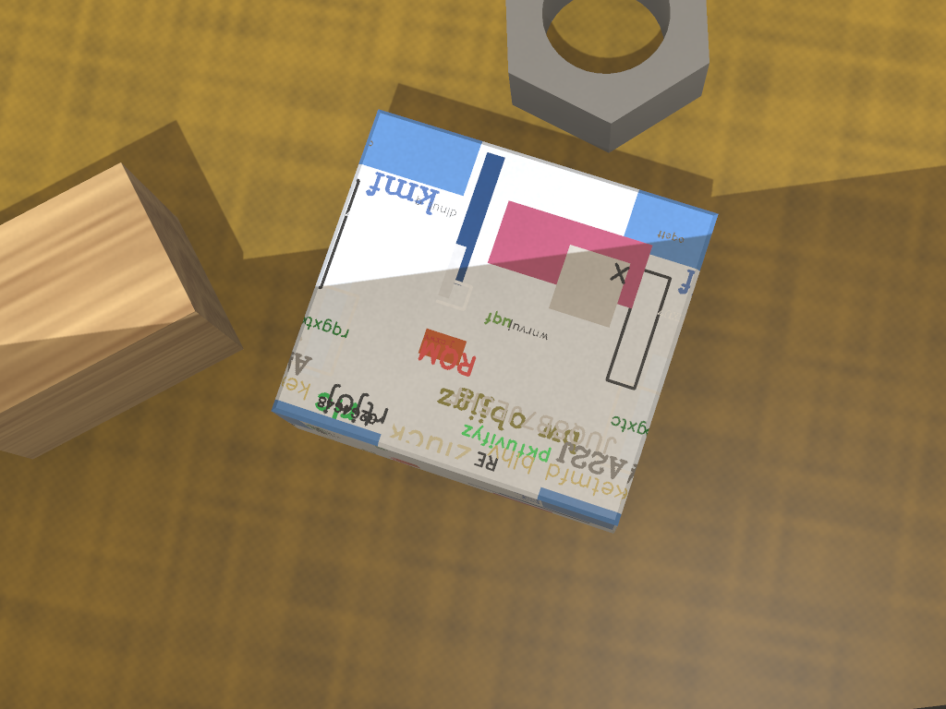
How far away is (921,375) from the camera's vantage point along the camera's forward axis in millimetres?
315

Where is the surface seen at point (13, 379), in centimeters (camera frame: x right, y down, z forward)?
(-8.1, 0.4, 28.3)

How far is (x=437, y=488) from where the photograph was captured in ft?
1.041

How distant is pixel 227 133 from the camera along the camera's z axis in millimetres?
332

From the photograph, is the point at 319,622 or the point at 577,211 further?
the point at 319,622

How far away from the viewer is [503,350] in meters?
0.290

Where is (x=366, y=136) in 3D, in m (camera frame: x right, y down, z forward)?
(-0.022, -0.045, 0.330)

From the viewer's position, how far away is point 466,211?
294 millimetres

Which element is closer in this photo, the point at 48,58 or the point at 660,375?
the point at 660,375

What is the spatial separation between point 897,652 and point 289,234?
14.5 cm

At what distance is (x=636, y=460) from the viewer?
0.286 m

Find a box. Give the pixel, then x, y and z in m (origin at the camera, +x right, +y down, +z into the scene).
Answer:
(495, 319), at (0.004, -0.006, 0.291)

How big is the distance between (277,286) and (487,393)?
0.060 m

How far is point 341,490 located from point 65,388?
0.197ft

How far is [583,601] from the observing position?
0.312 m

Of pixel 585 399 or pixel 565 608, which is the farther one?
pixel 565 608

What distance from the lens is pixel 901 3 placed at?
1.073 ft
